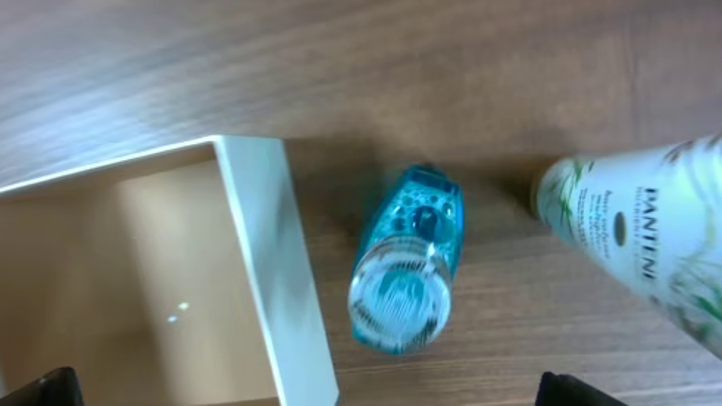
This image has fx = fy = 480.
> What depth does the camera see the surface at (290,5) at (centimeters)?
about 31.4 cm
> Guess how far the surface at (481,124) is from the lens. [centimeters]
about 30.8 cm
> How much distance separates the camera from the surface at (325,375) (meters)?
about 0.309 m
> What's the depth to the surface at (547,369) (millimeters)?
about 319 mm
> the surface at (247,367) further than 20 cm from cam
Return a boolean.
true
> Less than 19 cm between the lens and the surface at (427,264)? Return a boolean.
true
